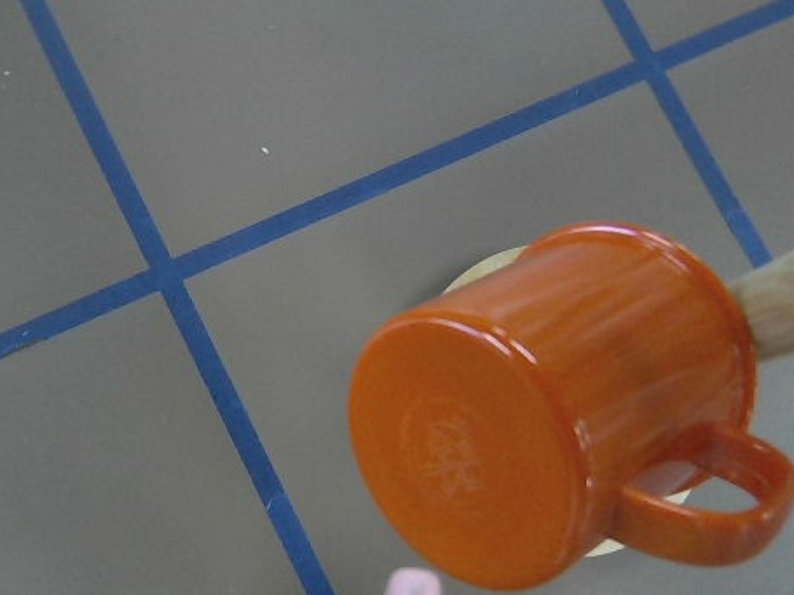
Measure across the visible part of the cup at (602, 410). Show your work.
Physical size: about 9.3 cm
Opposite edges: (368, 488), (754, 360)
Size in pixels = sqrt((754 - 368)^2 + (488 - 360)^2) = 407 px
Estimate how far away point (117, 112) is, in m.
0.34
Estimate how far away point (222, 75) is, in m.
0.34
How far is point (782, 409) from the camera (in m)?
0.34
